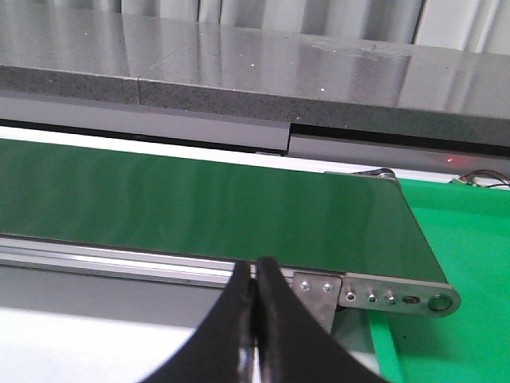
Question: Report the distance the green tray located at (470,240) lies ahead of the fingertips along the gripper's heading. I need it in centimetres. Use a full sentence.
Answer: The forward offset of the green tray located at (470,240) from the gripper's fingertips along the tool axis is 29.6 centimetres.

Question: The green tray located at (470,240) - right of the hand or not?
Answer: Yes

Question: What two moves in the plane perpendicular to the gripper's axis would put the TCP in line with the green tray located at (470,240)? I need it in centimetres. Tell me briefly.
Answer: Move the gripper 23.9 centimetres right and 14.5 centimetres down.

